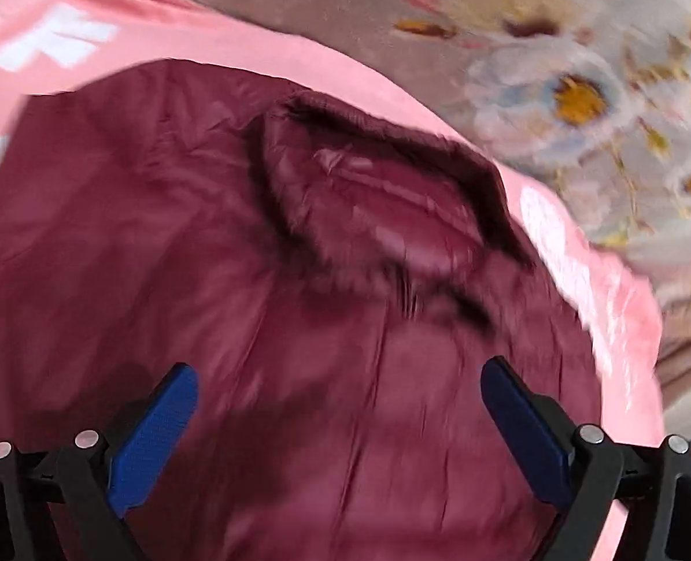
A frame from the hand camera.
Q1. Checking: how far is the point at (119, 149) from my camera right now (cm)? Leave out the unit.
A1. 16

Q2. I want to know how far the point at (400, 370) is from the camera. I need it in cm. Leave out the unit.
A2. 21

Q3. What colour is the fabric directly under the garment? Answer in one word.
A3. Pink

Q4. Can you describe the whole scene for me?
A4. A dark maroon garment with a collar is spread out on a pink fabric with white patterns. Behind it is a greyish fabric with a flower print. Two gripper fingers with blue pads reach in from the bottom of the view, and the picture is somewhat blurry.

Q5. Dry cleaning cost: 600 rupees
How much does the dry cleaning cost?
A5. The dry cleaning costs 600 rupees.

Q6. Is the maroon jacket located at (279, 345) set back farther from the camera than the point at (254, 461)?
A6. Yes

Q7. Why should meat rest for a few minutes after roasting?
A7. Resting helps the meat hold on to its juices when it is cut.

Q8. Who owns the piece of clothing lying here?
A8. I can't tell from the photo who owns it.

